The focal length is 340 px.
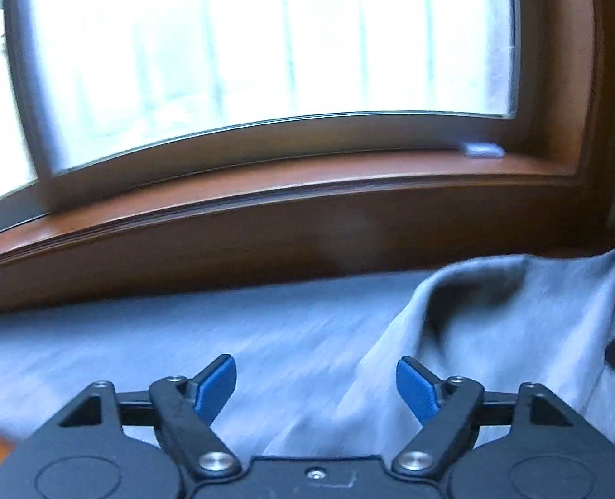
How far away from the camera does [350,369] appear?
22.7 centimetres

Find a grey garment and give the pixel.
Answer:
(261, 333)

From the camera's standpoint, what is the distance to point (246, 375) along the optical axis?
233 mm

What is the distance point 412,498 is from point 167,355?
10.15 inches

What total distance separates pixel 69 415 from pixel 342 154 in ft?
1.138

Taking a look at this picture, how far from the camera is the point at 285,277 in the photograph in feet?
1.045

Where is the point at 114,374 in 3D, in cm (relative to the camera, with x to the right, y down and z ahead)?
(-16.8, 10.3, 24.3)

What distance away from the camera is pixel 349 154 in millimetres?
361

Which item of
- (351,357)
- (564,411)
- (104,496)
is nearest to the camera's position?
(104,496)

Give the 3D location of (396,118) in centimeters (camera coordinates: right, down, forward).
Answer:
(9.8, -14.9, 35.1)

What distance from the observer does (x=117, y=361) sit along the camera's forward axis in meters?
0.254

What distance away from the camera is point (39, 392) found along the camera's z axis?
218 millimetres

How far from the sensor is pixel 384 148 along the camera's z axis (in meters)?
0.363

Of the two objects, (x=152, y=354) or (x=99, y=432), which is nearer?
(x=99, y=432)

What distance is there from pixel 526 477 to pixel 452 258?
0.303 m

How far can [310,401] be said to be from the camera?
0.210 m

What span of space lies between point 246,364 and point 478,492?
21.8 cm

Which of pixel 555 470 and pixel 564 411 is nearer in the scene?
pixel 555 470
